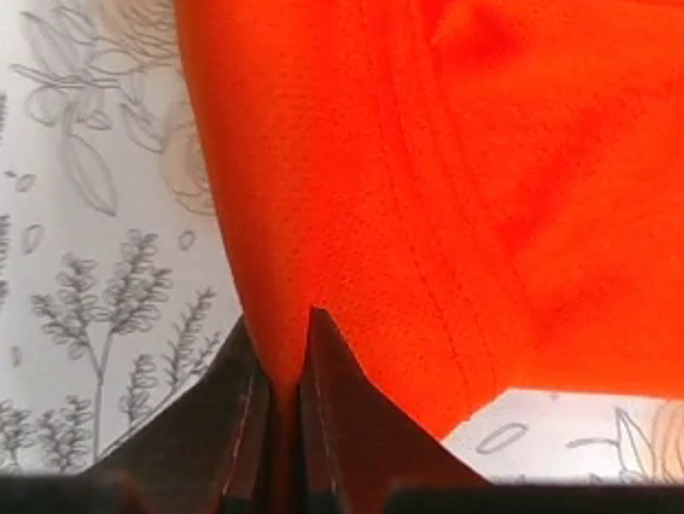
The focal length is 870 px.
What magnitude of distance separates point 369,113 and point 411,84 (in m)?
0.013

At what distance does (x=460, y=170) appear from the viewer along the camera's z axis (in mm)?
180

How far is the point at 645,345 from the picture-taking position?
0.198 metres

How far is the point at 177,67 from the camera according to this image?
0.196 m

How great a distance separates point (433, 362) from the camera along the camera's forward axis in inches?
6.99

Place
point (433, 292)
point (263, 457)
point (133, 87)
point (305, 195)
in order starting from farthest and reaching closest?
point (133, 87) > point (433, 292) > point (305, 195) > point (263, 457)

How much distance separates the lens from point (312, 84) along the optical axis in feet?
0.513

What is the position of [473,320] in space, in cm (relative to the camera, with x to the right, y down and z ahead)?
(2.7, 1.3, 18.2)

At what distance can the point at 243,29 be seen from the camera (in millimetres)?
151

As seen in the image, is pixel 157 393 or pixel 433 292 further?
pixel 157 393

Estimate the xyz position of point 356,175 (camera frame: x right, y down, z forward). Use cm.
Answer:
(0.3, -1.5, 16.2)

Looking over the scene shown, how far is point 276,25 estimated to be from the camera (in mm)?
152

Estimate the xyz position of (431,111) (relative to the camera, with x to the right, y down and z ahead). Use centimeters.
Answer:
(1.8, -3.0, 17.5)

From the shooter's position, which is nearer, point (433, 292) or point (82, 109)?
point (433, 292)

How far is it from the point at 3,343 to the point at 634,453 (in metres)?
0.154

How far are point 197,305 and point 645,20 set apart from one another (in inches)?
4.67

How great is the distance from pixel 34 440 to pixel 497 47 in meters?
0.143

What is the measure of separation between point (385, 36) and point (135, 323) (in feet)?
0.298

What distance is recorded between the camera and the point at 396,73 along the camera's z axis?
0.169 meters

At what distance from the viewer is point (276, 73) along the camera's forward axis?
0.499 feet

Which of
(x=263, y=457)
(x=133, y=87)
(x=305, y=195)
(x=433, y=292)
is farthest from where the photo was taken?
(x=133, y=87)

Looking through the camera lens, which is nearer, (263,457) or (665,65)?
(263,457)

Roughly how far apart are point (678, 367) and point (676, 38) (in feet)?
0.240
